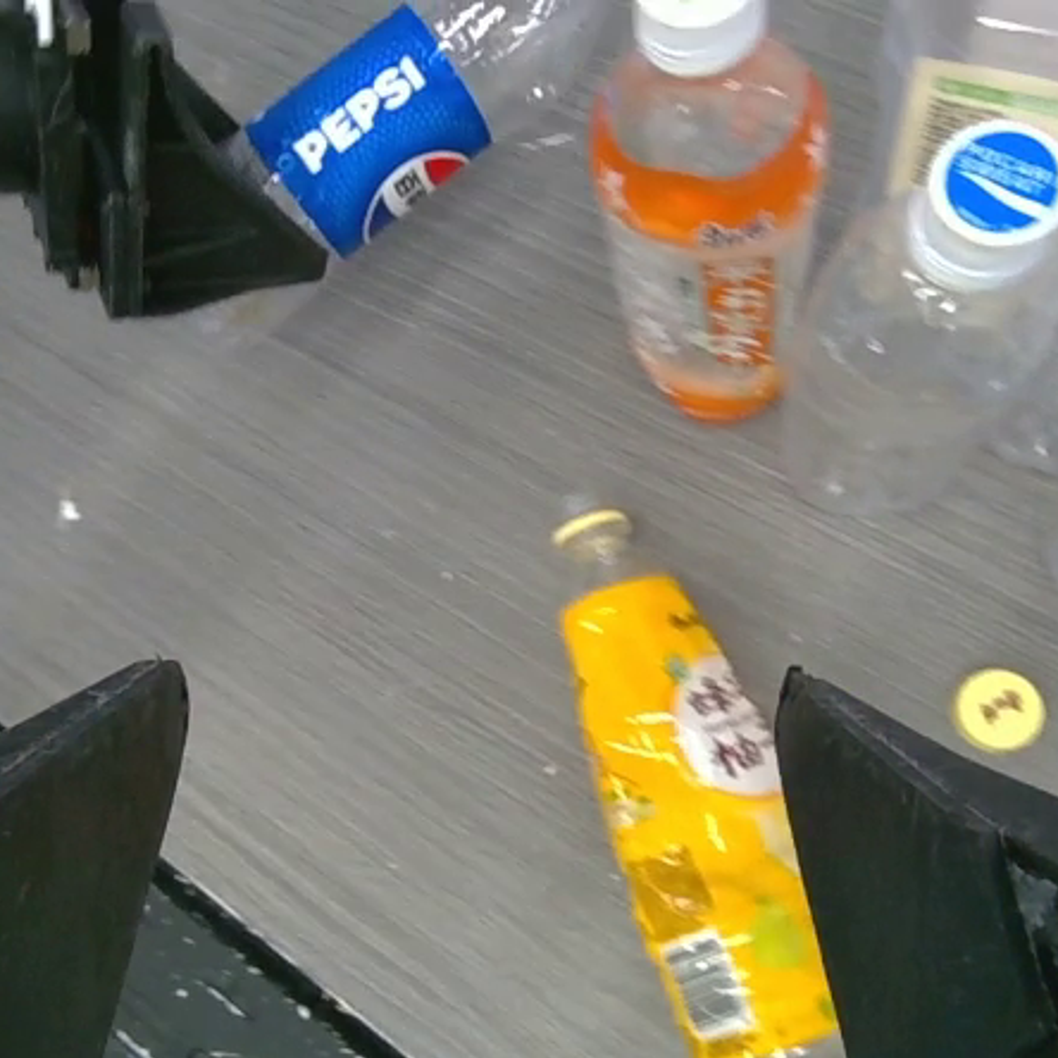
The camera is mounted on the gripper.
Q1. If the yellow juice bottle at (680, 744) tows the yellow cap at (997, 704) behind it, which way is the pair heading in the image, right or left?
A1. left

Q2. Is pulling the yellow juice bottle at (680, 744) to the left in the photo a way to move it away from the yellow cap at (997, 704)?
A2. yes

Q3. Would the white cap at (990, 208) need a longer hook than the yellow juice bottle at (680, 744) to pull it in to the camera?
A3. no

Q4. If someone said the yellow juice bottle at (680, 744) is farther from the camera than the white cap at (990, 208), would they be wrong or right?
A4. right

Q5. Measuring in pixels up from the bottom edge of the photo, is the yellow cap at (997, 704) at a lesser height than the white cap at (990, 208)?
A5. yes

